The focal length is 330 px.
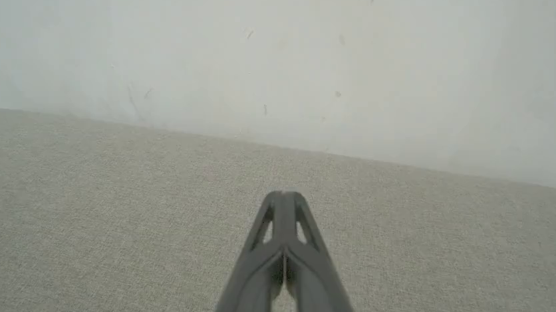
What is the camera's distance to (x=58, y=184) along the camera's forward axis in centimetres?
35.0

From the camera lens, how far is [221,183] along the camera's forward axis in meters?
0.371

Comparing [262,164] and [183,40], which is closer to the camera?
[262,164]

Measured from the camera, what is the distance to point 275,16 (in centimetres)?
50.7

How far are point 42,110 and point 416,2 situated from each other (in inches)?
29.67

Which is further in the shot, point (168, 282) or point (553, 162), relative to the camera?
point (553, 162)

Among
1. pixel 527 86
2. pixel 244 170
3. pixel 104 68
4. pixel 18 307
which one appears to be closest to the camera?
pixel 18 307

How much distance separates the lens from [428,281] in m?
0.273

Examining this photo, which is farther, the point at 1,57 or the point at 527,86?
the point at 1,57

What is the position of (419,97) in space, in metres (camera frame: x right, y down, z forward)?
(0.231, -0.094, 0.530)

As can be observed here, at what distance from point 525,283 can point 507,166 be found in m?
0.355

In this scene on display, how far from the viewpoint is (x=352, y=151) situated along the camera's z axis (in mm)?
608

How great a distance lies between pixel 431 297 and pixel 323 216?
0.119 m

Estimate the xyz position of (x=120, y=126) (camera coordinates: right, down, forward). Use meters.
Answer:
(-0.238, -0.044, 0.500)

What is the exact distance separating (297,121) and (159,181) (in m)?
0.301

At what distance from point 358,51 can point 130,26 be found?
0.385 meters

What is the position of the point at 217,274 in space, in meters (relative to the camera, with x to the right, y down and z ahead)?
(-0.048, 0.096, 0.262)

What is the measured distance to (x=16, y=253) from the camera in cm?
26.9

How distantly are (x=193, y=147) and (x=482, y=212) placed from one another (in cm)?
36.4

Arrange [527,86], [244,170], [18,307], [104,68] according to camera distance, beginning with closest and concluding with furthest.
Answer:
1. [18,307]
2. [244,170]
3. [527,86]
4. [104,68]

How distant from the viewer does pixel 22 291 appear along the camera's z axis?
24.1 cm

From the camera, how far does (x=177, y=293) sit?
24.7cm

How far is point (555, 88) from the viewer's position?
47.8 centimetres
